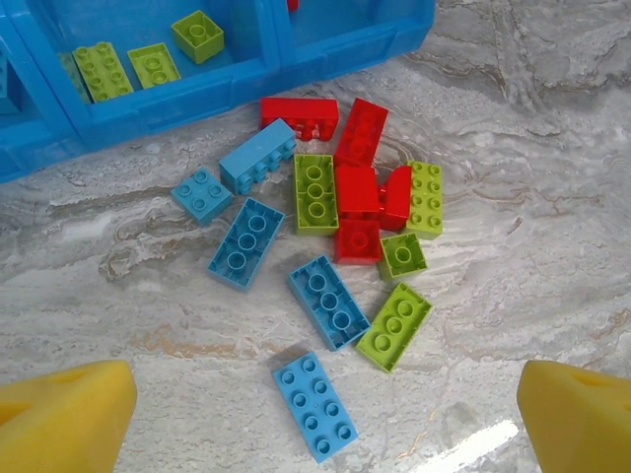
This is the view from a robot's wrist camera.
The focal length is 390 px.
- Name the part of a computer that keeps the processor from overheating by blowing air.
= The cooling fan
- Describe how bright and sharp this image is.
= Brightly lit and fairly sharp
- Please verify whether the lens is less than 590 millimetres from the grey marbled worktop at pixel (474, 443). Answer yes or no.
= Yes.
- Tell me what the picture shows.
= Blue, green and red toy building bricks are scattered on a grey marbled surface beside a blue plastic tray, with yellow gripper fingers at the lower corners.
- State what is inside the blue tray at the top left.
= Several green toy bricks are in the blue tray.
